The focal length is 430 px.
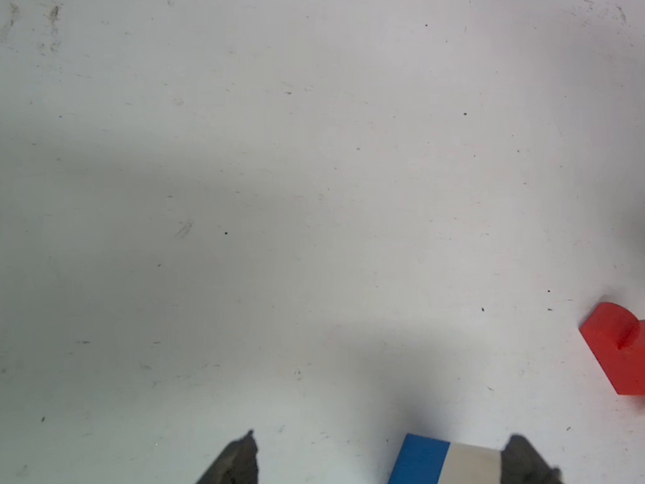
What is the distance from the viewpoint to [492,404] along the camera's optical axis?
23.1cm

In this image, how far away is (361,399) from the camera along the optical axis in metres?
0.211

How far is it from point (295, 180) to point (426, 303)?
0.096 meters

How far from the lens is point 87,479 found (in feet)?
0.572

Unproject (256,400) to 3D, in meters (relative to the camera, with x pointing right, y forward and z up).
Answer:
(-0.027, 0.197, -0.065)

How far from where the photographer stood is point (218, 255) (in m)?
0.208

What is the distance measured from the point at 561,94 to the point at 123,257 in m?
0.330

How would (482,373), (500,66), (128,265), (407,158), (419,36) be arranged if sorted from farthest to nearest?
1. (500,66)
2. (419,36)
3. (407,158)
4. (482,373)
5. (128,265)

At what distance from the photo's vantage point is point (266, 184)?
0.735 feet

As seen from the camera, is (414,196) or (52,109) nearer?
(52,109)

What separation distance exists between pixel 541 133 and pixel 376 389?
0.220 metres

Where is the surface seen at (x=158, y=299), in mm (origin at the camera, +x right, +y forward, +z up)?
(-68, 196, -22)

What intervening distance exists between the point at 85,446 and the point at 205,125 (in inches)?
5.39

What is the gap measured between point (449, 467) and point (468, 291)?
0.100 m

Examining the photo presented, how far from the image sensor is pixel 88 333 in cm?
18.6

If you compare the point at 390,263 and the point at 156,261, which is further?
the point at 390,263

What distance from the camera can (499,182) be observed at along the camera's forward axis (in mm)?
275

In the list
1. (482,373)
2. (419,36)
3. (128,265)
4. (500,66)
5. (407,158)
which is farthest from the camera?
(500,66)

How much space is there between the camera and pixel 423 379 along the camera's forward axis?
0.731ft

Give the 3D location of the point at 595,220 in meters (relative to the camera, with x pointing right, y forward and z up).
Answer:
(0.208, 0.296, 0.015)

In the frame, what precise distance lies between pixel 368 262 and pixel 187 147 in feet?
0.347

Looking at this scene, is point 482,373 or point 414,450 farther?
point 482,373

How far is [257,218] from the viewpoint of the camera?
218 mm
